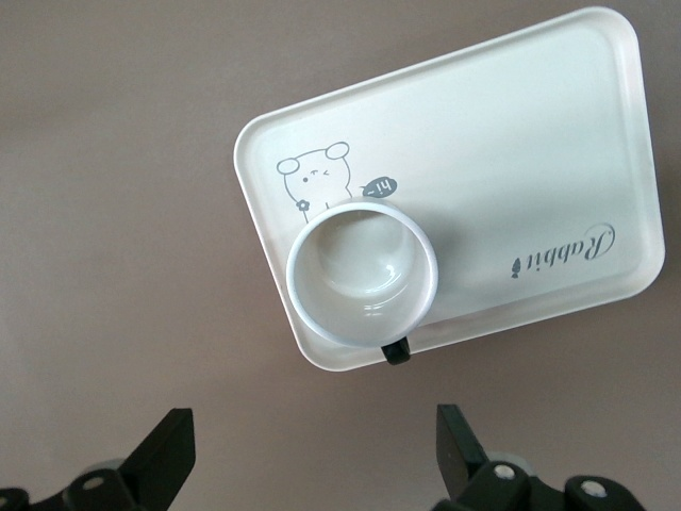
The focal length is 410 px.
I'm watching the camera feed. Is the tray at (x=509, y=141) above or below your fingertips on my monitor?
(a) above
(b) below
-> a
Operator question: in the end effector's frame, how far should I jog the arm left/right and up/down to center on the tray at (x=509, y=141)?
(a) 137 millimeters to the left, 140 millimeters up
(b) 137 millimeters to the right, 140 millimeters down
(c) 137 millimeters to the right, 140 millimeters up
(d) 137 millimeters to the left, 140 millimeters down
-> c
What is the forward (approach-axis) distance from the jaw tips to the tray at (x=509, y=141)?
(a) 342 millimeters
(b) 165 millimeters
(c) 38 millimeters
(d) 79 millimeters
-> b
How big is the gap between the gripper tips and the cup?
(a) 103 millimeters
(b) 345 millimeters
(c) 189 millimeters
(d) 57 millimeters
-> c
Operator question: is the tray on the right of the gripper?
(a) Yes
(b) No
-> a
